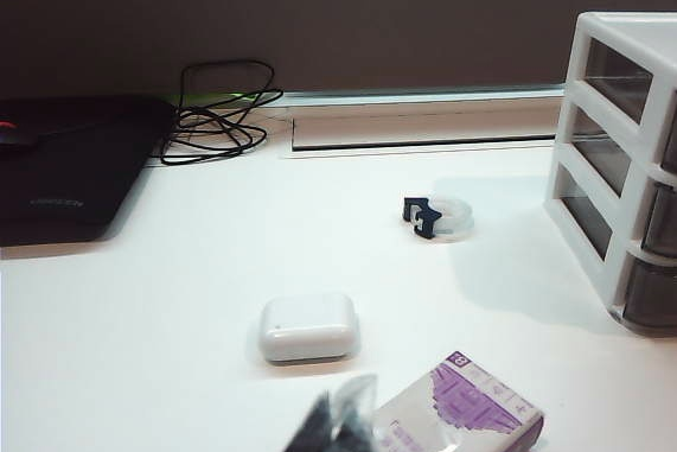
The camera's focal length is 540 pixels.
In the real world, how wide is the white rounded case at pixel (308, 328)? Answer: 3.8 cm.
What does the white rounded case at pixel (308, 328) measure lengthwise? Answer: 5.5 cm.
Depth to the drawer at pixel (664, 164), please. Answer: 28.2 cm.
